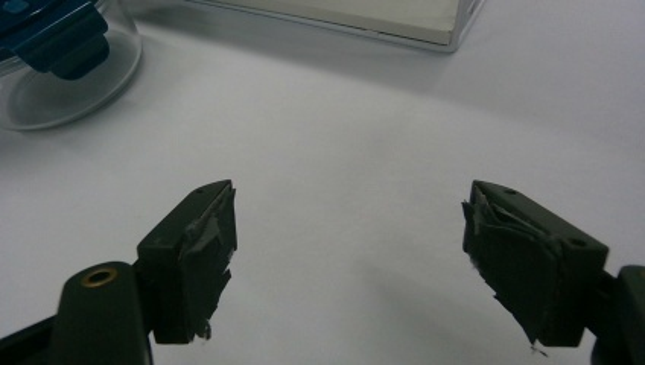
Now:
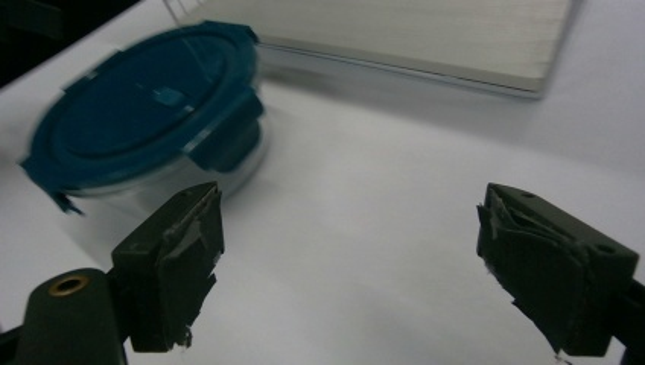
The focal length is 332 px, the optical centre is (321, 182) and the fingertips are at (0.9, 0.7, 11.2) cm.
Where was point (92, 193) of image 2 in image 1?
out of view
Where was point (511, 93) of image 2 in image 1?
[419, 46]
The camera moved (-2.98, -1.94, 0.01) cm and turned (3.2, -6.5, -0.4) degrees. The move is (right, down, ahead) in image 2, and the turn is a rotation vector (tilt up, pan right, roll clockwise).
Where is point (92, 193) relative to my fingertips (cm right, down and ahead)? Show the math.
In image 1: out of view, so can't triangulate
Depth by eye ≈ 16.9 cm
Right of the camera = (x − centre x) × depth / focal length = (92 − 321) × 16.9 / 332 = -11.7 cm
Down from the camera = (y − centre y) × depth / focal length = (193 − 182) × 16.9 / 332 = 0.6 cm
From the fingertips = (right, down, depth) − fingertips = (-11.7, 0.6, 16.9) − (0.9, 0.7, 11.2) = (-12.6, -0.1, 5.7) cm
Between the fingers? no
